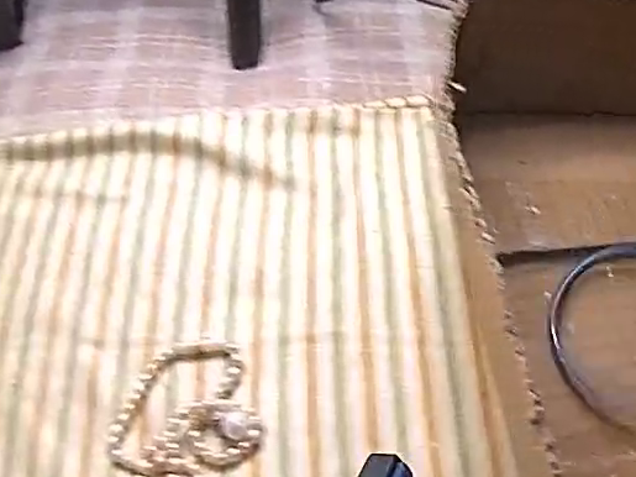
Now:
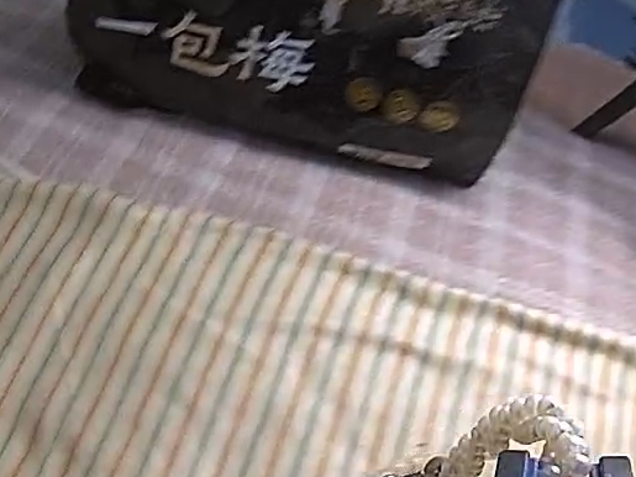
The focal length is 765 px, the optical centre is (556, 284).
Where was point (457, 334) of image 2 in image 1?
out of view
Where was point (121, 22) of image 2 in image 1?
out of view
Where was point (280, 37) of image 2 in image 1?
out of view
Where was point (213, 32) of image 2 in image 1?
out of view
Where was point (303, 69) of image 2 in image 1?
out of view
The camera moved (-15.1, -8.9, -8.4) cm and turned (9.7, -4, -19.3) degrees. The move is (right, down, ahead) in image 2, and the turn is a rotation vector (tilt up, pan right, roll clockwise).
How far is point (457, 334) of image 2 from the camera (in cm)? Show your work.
In image 1: out of view, so can't triangulate
Depth by eye ≈ 33.8 cm
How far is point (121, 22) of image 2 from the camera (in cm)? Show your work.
In image 1: out of view, so can't triangulate
Depth by eye ≈ 30.2 cm
